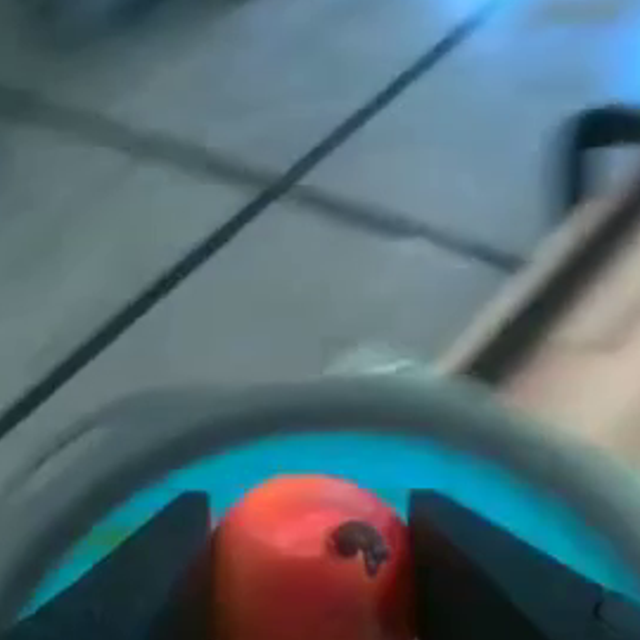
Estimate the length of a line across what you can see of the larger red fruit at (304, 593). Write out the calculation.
Physical size ≈ 2.4 cm
Edge pixels: (214, 593), (411, 593)
Size in the image = 411 - 214 = 197 px
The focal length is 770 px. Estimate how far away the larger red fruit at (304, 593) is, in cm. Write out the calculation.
Distance = focal length * physical size / size in the image = 770 * 2.4 / 197 = 9.4 cm
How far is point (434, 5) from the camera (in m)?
2.807
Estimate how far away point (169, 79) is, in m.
3.043
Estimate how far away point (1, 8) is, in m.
4.159
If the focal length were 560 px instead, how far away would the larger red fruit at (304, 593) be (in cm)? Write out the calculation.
Distance = focal length * physical size / size in the image = 560 * 2.4 / 197 = 6.8 cm
